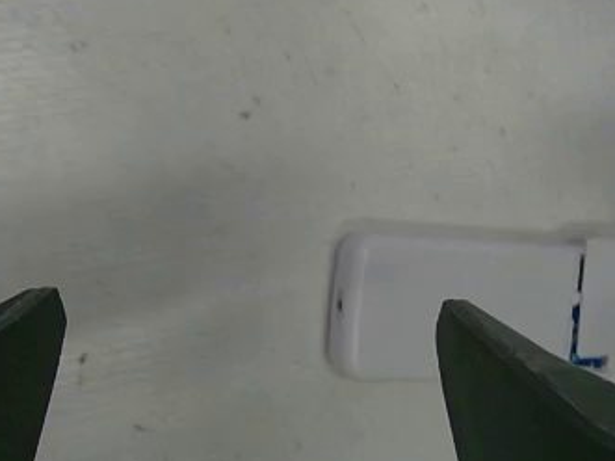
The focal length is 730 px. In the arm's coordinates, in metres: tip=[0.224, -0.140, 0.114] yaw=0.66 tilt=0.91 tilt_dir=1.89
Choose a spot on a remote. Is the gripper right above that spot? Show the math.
Remote: pixel (461, 272)
Where the gripper would land: (142, 264)
Error right in the image ≈ 0.121 m
Error up in the image ≈ -0.005 m
Image right, in the arm's axes = (cos(yaw), sin(yaw)) = (cos(0.66), sin(0.66)) = (0.790, 0.613)
Image up, in the arm's axes = (-sin(yaw), cos(yaw)) = (-0.613, 0.790)
Move = error right × image right + error up × image up = 0.121 × (0.790, 0.613) + (-0.005) × (-0.613, 0.790) = (0.099, 0.070) m
Target = tip + move = (0.224, -0.140) + (0.099, 0.070) = (0.323, -0.070) m
Length of the move = √(0.099² + 0.070²) = 0.121 m
Lined up (within 0.02 m)? 0.121 ≥ 0.02, so no
